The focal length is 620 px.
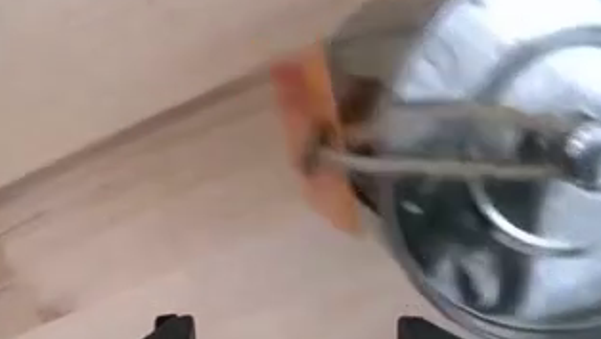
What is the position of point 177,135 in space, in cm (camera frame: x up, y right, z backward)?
(1.0, -3.8, -19.0)

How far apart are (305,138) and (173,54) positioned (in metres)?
0.046

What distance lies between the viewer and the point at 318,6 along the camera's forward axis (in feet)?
0.620

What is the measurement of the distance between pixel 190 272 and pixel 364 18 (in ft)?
0.311

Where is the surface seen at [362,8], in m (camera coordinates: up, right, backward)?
(0.047, 0.018, -0.191)

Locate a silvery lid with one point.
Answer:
(586, 140)

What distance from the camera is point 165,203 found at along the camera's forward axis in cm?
19.3

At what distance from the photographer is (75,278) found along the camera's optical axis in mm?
193

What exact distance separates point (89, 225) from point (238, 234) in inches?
1.87

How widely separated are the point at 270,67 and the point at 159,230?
0.061 meters

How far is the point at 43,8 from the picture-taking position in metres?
0.178

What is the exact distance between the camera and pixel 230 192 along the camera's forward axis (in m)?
0.195

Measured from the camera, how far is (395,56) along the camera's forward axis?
19.1cm

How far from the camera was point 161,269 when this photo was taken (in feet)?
0.643

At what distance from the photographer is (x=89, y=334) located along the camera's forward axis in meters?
0.196
